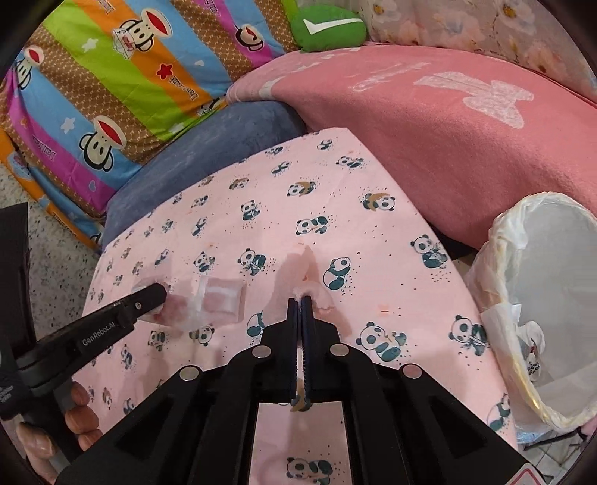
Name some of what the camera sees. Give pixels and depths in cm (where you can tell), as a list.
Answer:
- white bag (540, 298)
- thin pink paper scrap (317, 294)
- green pillow (328, 29)
- dark pink blanket (447, 130): 24.6 cm

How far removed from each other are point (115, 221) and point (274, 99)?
596 mm

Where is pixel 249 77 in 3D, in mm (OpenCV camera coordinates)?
(-203, -707, 728)

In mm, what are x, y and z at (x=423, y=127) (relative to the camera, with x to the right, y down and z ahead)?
(187, -187, 278)

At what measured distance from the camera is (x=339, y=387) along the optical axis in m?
0.067

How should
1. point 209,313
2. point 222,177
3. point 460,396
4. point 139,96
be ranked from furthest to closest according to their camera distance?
point 139,96, point 222,177, point 209,313, point 460,396

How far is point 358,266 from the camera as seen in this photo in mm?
197

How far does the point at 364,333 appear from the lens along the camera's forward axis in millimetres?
162

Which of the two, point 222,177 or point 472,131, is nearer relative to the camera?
point 472,131

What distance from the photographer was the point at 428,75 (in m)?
0.314

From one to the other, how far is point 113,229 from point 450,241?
825 millimetres

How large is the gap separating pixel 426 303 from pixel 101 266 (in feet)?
2.123

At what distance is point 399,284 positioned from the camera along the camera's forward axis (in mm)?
174

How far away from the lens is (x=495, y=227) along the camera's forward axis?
15.1 centimetres

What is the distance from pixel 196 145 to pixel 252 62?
51.9 cm

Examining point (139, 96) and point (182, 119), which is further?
point (182, 119)

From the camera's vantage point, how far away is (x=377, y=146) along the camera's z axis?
1.310ft

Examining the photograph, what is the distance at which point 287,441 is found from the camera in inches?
5.10
